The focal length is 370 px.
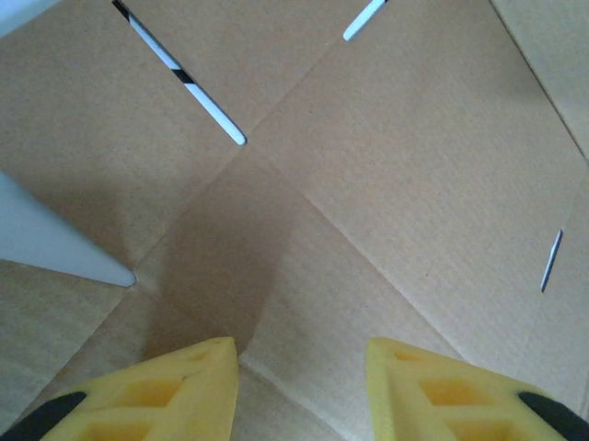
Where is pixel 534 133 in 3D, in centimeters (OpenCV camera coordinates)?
(12.3, -4.5, 18.4)

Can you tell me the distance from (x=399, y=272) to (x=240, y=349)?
63 mm

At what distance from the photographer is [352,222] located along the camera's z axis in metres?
0.121

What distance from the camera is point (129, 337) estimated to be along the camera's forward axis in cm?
8.4

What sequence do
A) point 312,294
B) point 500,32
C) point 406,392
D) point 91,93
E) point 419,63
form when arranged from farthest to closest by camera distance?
point 500,32
point 419,63
point 312,294
point 91,93
point 406,392

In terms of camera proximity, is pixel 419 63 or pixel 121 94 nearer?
pixel 121 94

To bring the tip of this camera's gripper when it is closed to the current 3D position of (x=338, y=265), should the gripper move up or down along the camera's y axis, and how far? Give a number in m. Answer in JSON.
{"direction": "up", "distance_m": 0.021}

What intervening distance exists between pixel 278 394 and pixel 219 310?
0.095 feet

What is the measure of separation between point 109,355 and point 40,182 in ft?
0.137

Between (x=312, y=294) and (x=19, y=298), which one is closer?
(x=19, y=298)

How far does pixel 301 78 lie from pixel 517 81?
13.0cm

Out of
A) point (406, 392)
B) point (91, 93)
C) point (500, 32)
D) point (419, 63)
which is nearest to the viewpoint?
point (406, 392)

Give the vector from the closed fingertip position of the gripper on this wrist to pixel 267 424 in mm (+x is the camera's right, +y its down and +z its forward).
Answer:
(-8, 20, 4)

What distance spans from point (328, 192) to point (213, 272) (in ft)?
0.146

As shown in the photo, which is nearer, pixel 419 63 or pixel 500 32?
pixel 419 63

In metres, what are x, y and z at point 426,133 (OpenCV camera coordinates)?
(0.053, -0.035, 0.143)

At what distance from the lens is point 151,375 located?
7.1 centimetres

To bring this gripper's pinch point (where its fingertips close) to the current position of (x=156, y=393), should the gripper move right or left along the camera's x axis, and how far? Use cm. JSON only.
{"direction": "left", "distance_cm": 2.9}

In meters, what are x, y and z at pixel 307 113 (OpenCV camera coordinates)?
(0.005, -0.035, 0.117)

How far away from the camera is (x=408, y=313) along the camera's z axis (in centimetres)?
12.8

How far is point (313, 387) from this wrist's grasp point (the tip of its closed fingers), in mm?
19

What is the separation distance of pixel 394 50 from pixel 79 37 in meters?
0.107

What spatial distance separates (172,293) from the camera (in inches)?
3.56

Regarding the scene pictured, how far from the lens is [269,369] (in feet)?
0.327

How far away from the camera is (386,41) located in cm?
13.8

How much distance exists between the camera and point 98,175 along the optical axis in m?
0.086

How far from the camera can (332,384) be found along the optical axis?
0.109 meters
